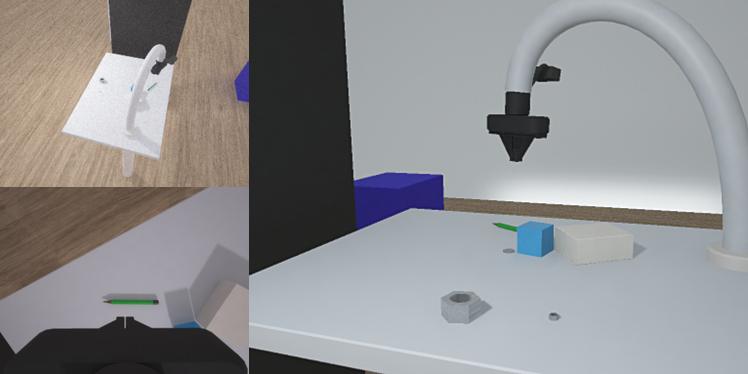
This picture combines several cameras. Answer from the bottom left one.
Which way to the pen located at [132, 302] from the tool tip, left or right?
Right

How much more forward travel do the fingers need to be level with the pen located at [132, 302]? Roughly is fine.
0.12 m

